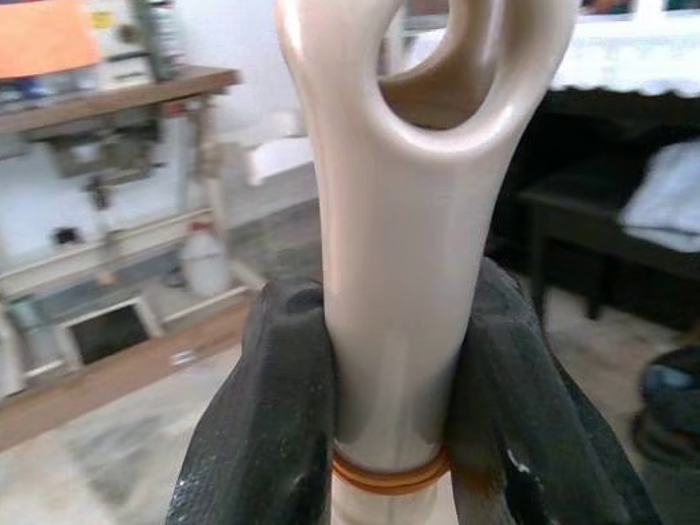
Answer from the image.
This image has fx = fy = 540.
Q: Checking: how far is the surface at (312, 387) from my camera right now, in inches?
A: About 2.6 in
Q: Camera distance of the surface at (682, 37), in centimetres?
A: About 84.2 cm
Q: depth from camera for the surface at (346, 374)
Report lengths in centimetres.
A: About 7.9 cm
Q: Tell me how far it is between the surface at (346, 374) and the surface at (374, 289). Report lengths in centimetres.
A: About 1.7 cm
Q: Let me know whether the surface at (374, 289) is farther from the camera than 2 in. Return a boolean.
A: True
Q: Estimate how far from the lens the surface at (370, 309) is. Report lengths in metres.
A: About 0.070 m
